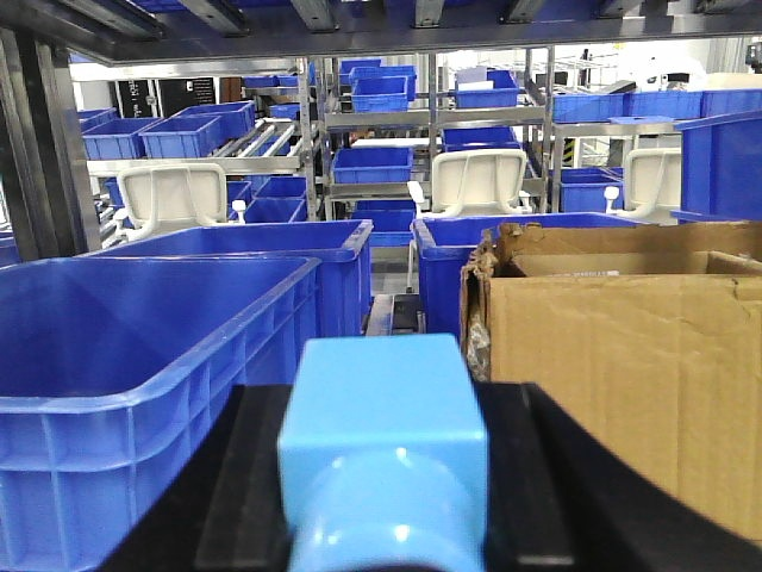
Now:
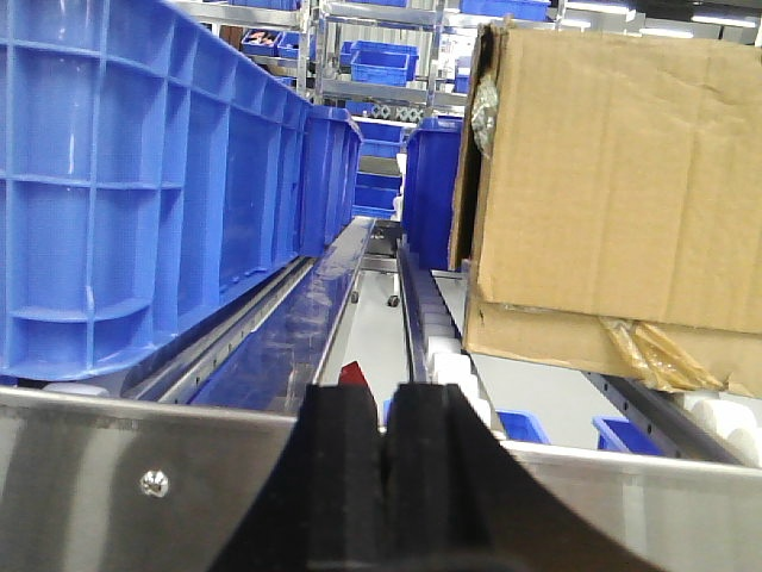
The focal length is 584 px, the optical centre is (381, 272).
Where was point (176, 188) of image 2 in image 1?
hidden
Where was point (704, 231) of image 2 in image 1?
[701, 451]
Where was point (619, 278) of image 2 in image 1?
hidden
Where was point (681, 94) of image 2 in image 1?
[662, 329]
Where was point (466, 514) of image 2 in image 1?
on the gripper
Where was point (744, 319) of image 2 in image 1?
[749, 527]
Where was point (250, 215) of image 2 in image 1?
hidden
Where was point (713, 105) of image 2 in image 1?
[694, 337]
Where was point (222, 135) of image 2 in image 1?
hidden
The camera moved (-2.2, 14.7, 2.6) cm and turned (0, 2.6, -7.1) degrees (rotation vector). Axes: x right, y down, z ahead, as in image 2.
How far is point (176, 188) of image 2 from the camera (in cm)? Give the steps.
Match in image 1: hidden, so can't triangulate
Estimated depth: about 28.4 cm
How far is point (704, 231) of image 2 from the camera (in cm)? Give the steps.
Match in image 1: (701, 451)
Lens distortion: small
With the camera's turn undone = (701, 451) rotated by (0, -2.6, 7.1) degrees = (644, 483)
Disparity in y = 483 - 231 = 252 px
Pixels from centre = 483 - 272 = 211 px
Depth = (focal length * move down - pixels from centre * move ahead) / disparity = (584 * 14.7 - 211 * 2.6) / 252 = (8584.8 - 548.6) / 252 = 8036.2 / 252 = 31.9 cm
